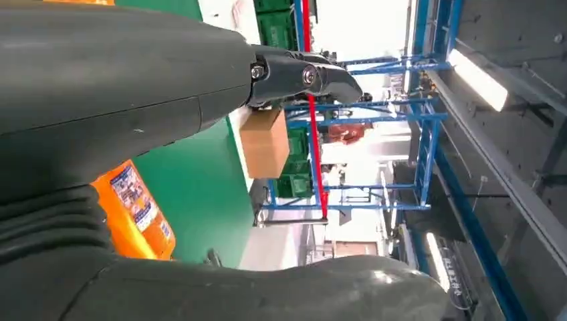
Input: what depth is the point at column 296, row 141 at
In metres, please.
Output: 2.99
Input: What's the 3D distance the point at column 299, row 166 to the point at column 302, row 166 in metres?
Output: 0.03
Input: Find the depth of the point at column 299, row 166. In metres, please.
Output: 3.19
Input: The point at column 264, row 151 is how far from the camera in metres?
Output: 1.08
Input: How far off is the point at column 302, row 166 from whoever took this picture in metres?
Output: 3.20
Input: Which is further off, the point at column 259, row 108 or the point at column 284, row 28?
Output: point at column 284, row 28
